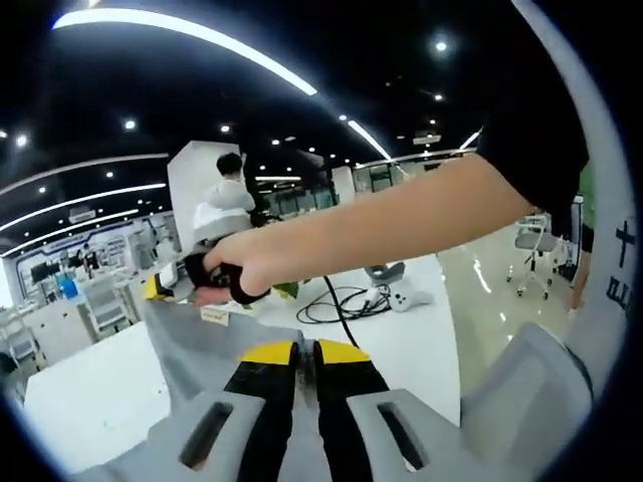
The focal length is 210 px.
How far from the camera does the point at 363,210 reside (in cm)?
16.2

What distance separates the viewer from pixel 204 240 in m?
0.212

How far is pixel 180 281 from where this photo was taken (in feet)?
0.672

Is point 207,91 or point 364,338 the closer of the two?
point 364,338

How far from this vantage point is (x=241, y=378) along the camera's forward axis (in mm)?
70

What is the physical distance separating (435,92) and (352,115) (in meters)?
2.047

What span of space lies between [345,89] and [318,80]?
60.8 centimetres

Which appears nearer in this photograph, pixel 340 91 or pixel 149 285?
pixel 149 285

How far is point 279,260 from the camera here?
6.94 inches

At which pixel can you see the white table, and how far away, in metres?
(413, 346), 0.407 metres

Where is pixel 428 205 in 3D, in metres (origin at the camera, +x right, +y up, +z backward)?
(0.086, 0.030, -0.145)

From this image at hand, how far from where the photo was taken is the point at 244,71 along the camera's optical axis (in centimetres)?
200.4

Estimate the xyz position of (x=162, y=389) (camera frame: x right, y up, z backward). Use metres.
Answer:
(-0.383, -0.361, -0.331)

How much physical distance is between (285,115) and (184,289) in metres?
4.133

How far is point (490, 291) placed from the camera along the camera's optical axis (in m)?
1.799

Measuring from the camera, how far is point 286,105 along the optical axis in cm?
315.8

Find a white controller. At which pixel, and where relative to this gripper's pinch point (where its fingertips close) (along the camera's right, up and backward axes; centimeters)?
(407, 298), offset (26.7, -10.7, -43.9)

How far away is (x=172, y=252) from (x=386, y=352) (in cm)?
330.4

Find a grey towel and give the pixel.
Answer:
(206, 346)
